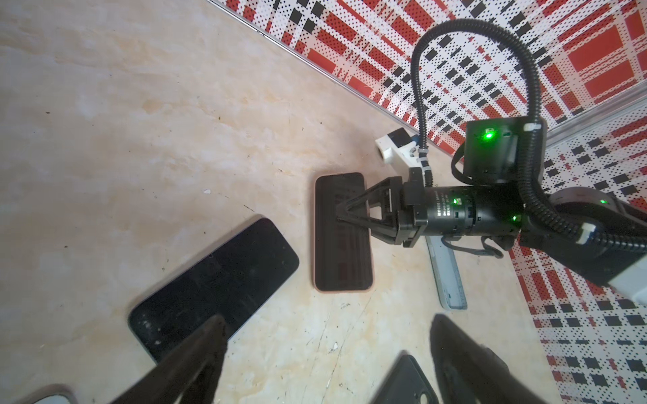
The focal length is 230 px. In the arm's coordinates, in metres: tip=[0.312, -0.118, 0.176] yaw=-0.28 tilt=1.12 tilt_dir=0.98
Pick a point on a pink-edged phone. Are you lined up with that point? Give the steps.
Pink-edged phone: at (341, 251)
Going straight down, the gripper lands at: (231, 344)
Offset right in the picture: about 0.113 m
Offset up in the picture: about 0.099 m
Picture right, in the arm's axes = (cos(yaw), sin(yaw)) = (cos(-0.28), sin(-0.28)) = (0.961, -0.276)
Picture up, in the arm's axes = (-sin(yaw), cos(yaw)) = (0.276, 0.961)
Move = offset right * picture right + offset up * picture up = 0.113 * (0.961, -0.276) + 0.099 * (0.276, 0.961) = (0.136, 0.064) m
Goal = tip + move = (0.312, -0.118) + (0.136, 0.064) = (0.448, -0.054) m
Distance to move = sqrt(0.136^2 + 0.064^2) = 0.150 m
Lined up (within 0.02 m)? 0.150 >= 0.02, so no
